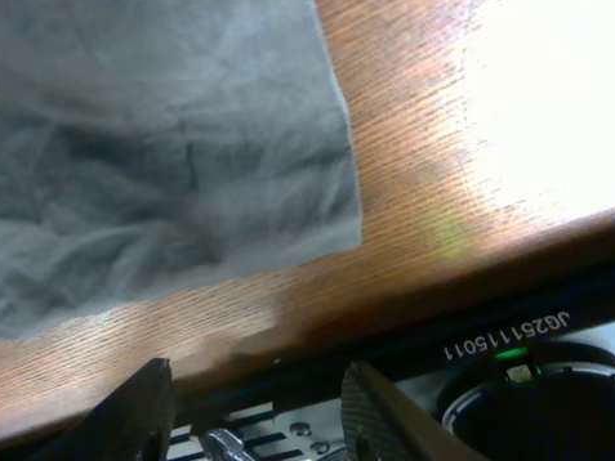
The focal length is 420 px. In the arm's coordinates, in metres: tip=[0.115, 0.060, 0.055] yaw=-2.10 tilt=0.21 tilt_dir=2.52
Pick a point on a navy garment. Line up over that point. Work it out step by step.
Navy garment: at (101, 157)
Spot straight below the gripper: (260, 243)
Offset right in the picture ≈ -0.051 m
Offset up in the picture ≈ 0.024 m
Picture right, in the arm's axes = (cos(yaw), sin(yaw)) = (cos(-2.10), sin(-2.10)) = (-0.505, -0.863)
Picture up, in the arm's axes = (-sin(yaw), cos(yaw)) = (0.863, -0.505)
Move = offset right × picture right + offset up × picture up = -0.051 × (-0.505, -0.863) + 0.024 × (0.863, -0.505) = (0.046, 0.032) m
Target = tip + move = (0.115, 0.060) + (0.046, 0.032) = (0.161, 0.092) m
Distance to move = √(0.046² + 0.032²) = 0.056 m
Lined up already (within 0.02 m)? 0.056 ≥ 0.02, so no
